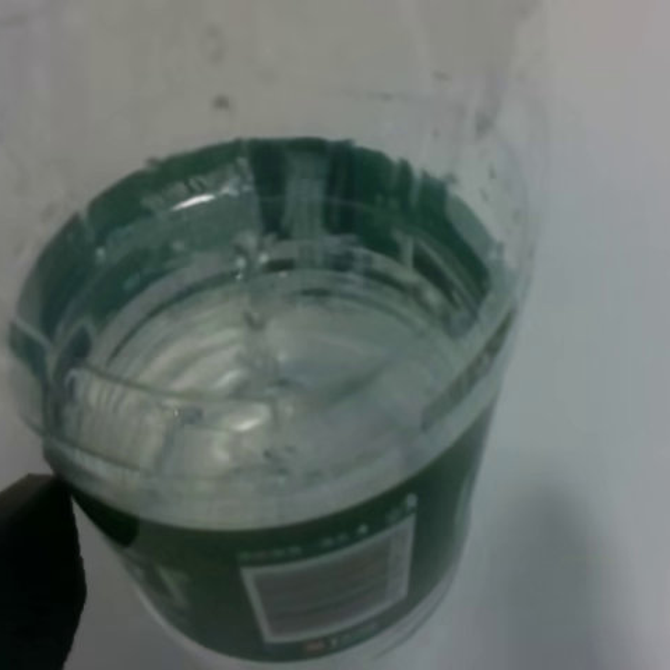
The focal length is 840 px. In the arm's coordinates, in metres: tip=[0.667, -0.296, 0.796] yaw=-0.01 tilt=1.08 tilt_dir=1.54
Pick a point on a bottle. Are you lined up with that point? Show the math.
Bottle: pixel (311, 550)
Spot straight below the gripper: (437, 556)
Offset right in the picture ≈ -0.016 m
Offset up in the picture ≈ -0.011 m
Picture right, in the arm's axes = (cos(yaw), sin(yaw)) = (cos(-0.01), sin(-0.01)) = (1.000, -0.010)
Picture up, in the arm's axes = (-sin(yaw), cos(yaw)) = (0.010, 1.000)
Move = offset right × picture right + offset up × picture up = -0.016 × (1.000, -0.010) + (-0.011) × (0.010, 1.000) = (-0.016, -0.011) m
Goal = tip + move = (0.667, -0.296) + (-0.016, -0.011) = (0.651, -0.307) m
Length of the move = √((-0.016)² + (-0.011)²) = 0.019 m
Lined up (within 0.02 m)? 0.019 < 0.02, so yes
